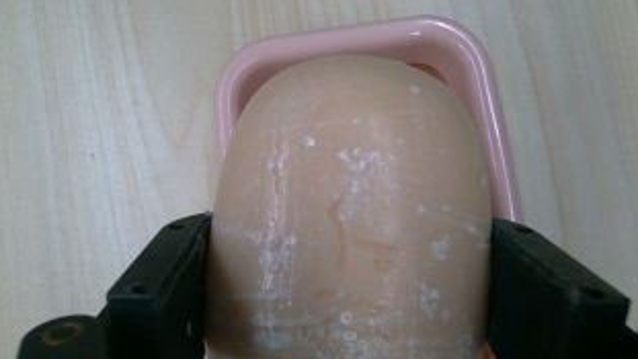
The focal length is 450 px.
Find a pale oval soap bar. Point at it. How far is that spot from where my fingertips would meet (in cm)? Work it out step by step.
Where the fingertips would meet: at (334, 237), depth ≈ 11.2 cm
Pale oval soap bar: at (353, 251), depth ≈ 7.4 cm
Ahead = object depth - fingertip depth = 7.4 - 11.2 = -3.8 cm
Right of the fingertips ≈ 0.0 cm
Down from the fingertips ≈ 0.0 cm
Straight-line distance = sqrt(ahead^2 + right^2 + down^2) = sqrt((-3.8)^2 + 0.0^2 + 0.0^2) = 3.8 cm
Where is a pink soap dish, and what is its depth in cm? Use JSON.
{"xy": [468, 78], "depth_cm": 13.5}
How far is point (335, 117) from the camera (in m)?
0.08
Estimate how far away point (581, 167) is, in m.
0.16
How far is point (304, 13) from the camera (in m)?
0.17
